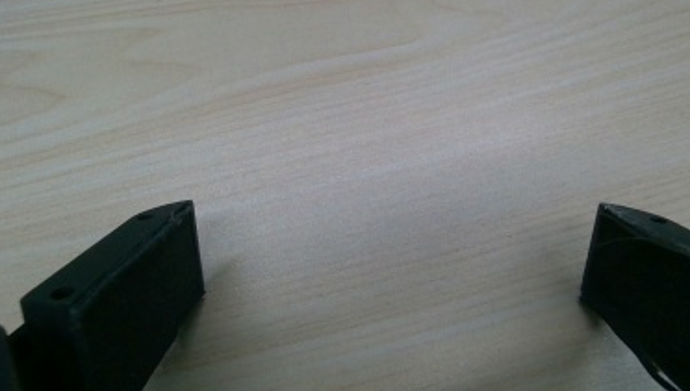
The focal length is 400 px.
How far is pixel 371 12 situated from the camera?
142mm

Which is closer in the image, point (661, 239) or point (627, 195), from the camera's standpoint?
point (661, 239)

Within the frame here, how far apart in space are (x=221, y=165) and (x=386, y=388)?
0.242 ft

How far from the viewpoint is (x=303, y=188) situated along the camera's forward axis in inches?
4.46

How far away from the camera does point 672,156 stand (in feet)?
0.370

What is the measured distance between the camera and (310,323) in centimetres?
9.8

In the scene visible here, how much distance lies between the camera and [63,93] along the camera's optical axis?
130 millimetres

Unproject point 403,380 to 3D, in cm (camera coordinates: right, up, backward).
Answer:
(1.3, -4.3, -9.1)

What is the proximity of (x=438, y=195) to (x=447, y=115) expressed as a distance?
2.7cm

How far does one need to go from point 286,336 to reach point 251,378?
0.012 m

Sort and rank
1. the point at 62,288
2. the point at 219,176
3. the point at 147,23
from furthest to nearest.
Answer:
the point at 147,23 > the point at 219,176 > the point at 62,288

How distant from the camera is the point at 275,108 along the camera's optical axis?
0.409 ft

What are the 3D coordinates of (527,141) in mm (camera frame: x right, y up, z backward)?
(54, 16, -116)

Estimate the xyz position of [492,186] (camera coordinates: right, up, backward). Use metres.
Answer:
(0.041, 0.003, -0.111)

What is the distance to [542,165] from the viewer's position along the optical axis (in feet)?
0.372

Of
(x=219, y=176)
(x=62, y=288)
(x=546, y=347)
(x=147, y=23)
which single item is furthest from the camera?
(x=147, y=23)

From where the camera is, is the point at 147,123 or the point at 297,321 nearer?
the point at 297,321

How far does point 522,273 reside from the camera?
3.97 inches

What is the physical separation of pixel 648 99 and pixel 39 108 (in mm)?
190

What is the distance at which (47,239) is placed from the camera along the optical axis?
109 mm

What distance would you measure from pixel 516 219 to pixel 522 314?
25mm

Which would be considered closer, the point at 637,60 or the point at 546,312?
the point at 546,312
